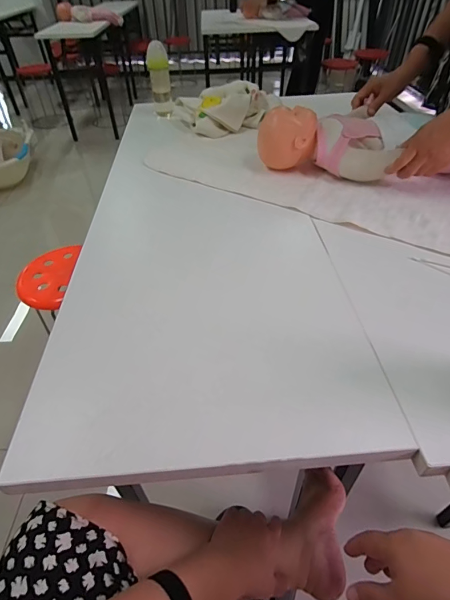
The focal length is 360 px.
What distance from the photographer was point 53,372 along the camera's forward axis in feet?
1.436

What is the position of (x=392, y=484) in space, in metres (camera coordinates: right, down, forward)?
(0.459, 0.506, 0.985)

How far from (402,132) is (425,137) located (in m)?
0.100

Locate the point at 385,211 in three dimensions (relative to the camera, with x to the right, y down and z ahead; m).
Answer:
(0.292, -0.161, 0.653)

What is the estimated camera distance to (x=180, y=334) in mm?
525

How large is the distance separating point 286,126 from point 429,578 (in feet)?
2.348

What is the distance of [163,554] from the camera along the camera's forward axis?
43.4 centimetres

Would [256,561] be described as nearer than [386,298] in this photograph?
Yes

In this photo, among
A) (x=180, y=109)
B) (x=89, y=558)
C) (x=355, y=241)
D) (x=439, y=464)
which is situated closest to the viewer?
(x=439, y=464)

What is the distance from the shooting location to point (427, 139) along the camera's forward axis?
634mm

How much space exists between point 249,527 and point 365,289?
37.0 centimetres

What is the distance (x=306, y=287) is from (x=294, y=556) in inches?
14.88

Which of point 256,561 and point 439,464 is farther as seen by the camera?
point 256,561

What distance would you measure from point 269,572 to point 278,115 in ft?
2.515

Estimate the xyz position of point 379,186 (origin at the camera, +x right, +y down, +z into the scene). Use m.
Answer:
(0.311, -0.228, 0.722)

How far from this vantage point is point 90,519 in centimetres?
41.1

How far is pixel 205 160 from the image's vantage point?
0.830m

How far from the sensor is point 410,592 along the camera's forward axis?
0.270 meters

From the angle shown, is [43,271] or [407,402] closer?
[407,402]

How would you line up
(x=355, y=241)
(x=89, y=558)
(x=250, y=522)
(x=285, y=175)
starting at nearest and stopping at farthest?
(x=89, y=558)
(x=250, y=522)
(x=355, y=241)
(x=285, y=175)

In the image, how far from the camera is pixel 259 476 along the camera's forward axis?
101.0 centimetres

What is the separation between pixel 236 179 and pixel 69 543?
66.9cm

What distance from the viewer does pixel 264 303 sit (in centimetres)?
53.8
